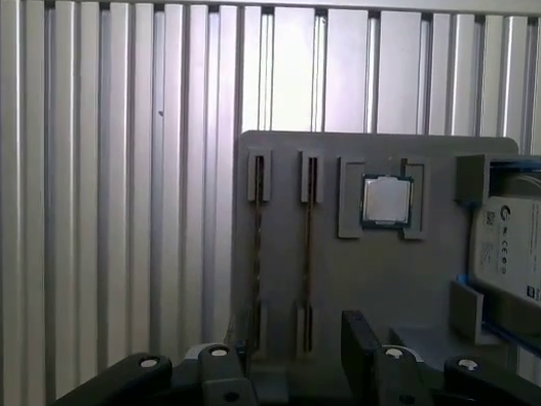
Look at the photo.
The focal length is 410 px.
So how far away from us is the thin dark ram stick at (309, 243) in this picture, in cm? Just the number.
29.3
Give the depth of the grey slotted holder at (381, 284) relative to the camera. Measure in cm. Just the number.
30.0
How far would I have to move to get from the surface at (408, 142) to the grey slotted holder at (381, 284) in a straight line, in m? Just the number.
0.105
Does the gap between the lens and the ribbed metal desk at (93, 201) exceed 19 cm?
Yes
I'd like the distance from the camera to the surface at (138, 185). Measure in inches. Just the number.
11.8
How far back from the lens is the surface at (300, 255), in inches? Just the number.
11.7
